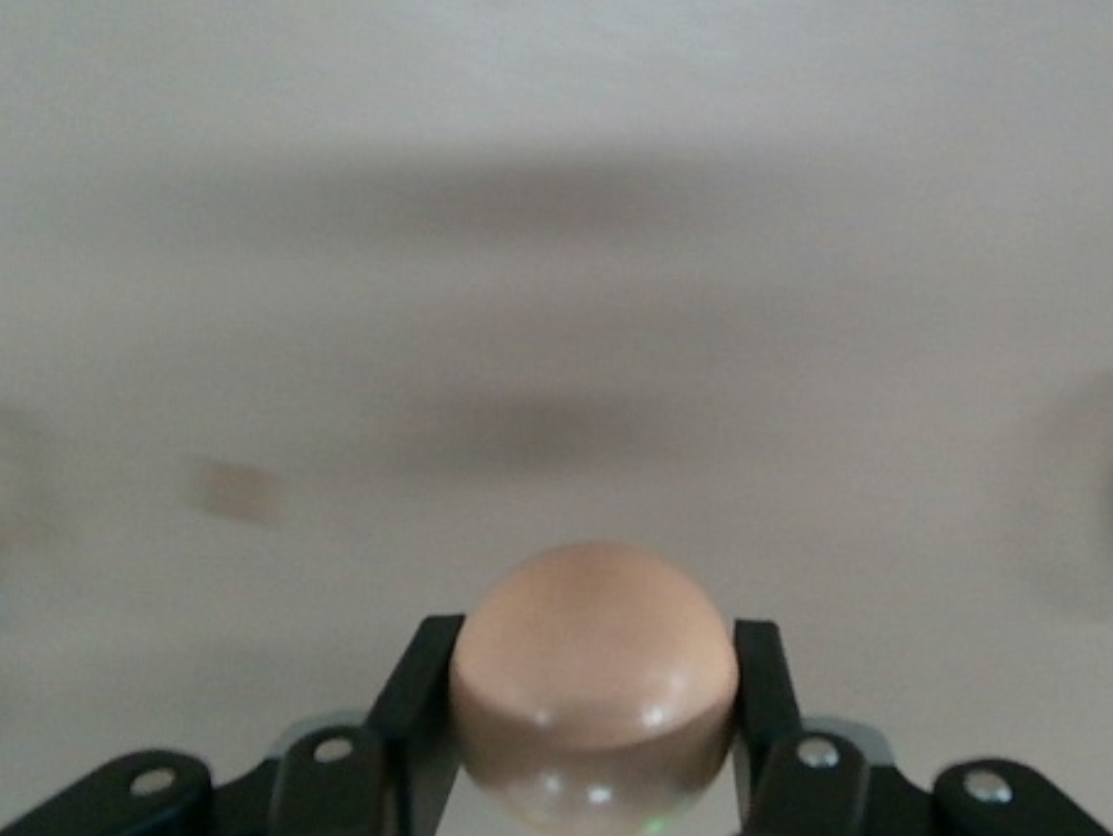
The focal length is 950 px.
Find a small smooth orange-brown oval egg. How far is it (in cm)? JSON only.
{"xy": [594, 668], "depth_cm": 13.8}
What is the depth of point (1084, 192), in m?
0.366
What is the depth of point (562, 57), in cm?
33.6
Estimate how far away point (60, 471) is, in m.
0.357
